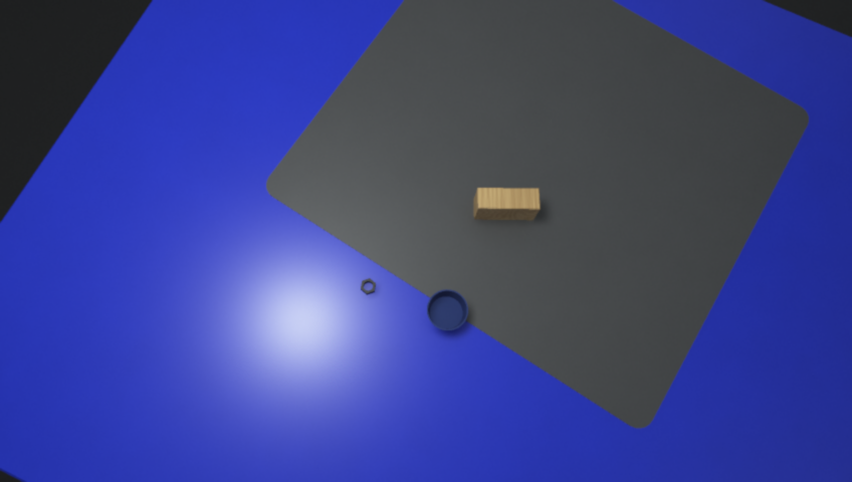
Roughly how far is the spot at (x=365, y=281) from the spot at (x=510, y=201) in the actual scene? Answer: About 6.0 inches.
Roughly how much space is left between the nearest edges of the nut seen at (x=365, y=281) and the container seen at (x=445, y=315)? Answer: About 2.0 inches.
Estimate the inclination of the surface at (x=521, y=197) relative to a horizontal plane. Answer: About 0 degrees.
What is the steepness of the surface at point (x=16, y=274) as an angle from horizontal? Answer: About 0 degrees.
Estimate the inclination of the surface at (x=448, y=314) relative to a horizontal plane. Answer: About 0 degrees.
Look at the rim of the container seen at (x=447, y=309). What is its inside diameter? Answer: About 1.4 inches.
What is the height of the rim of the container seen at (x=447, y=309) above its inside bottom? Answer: About 0.6 inches.
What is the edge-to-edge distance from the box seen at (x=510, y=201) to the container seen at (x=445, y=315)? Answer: About 3.0 inches.
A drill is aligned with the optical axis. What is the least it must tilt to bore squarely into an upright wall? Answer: About 74 degrees.
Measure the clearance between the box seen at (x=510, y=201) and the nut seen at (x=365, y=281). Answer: About 4.4 inches.
